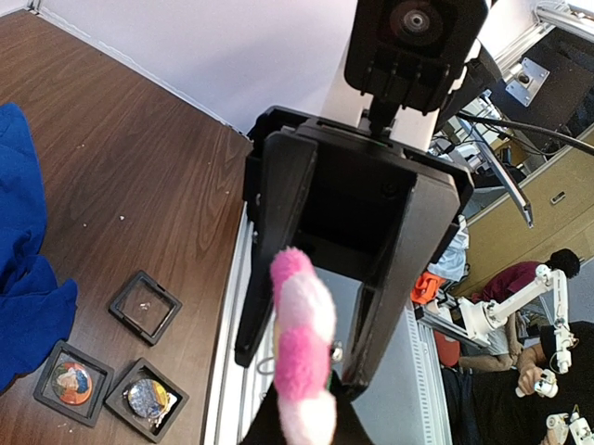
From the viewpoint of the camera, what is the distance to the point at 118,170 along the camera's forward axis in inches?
16.62

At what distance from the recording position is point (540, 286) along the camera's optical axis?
2.467 feet

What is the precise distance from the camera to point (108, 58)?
0.528 meters

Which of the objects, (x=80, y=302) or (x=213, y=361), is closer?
(x=80, y=302)

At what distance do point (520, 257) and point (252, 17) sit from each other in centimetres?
278.2

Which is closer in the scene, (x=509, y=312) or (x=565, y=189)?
(x=509, y=312)

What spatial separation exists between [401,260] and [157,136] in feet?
1.795

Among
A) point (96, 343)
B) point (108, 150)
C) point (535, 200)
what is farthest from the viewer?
point (535, 200)

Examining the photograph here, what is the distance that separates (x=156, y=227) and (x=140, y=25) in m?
0.496

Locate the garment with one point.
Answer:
(23, 241)

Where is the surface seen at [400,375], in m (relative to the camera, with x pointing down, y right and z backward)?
(0.309, 0.201, -0.586)

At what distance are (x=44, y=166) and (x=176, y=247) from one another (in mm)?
235

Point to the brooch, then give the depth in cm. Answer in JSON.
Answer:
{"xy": [302, 343], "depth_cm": 6.0}

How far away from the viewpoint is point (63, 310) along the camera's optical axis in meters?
0.248

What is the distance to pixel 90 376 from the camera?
0.812 ft

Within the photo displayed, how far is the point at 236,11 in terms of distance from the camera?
21.47 inches

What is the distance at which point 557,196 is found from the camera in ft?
7.360

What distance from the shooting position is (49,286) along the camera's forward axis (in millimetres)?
253

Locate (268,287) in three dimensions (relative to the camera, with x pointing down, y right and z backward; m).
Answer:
(0.018, -0.011, -0.092)
